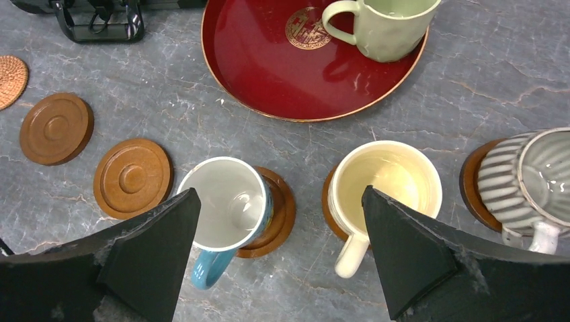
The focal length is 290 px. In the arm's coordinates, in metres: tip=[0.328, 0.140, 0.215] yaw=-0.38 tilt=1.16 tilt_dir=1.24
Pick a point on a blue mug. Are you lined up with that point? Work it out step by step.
Blue mug: at (225, 201)
Spot straight below the gripper: (302, 221)
Gap right in the picture ≈ -0.081 m
Gap up in the picture ≈ 0.018 m
Picture right, in the arm's axes = (cos(yaw), sin(yaw)) = (cos(-0.38), sin(-0.38)) = (0.929, -0.371)
Picture up, in the arm's axes = (-sin(yaw), cos(yaw)) = (0.371, 0.929)
Move = gap right × picture right + gap up × picture up = -0.081 × (0.929, -0.371) + 0.018 × (0.371, 0.929) = (-0.069, 0.047) m
New position = tip + move = (0.328, 0.140) + (-0.069, 0.047) = (0.259, 0.187) m
Distance to move = √((-0.069)² + 0.047²) = 0.083 m
Lined up (within 0.02 m)? 0.083 ≥ 0.02, so no
